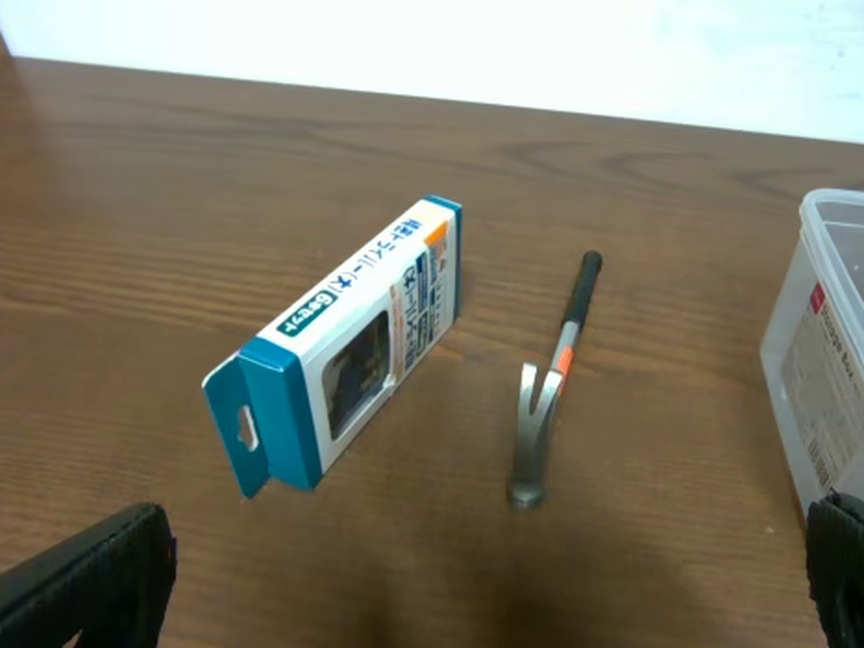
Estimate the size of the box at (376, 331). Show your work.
True size ≈ 14.6 cm
Endpoints: (229, 457), (459, 262)
Size in the image = sqrt((459 - 229)^2 + (457 - 262)^2) = 302 px
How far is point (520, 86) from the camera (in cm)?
58.3
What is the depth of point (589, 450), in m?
0.290
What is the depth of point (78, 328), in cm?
32.9
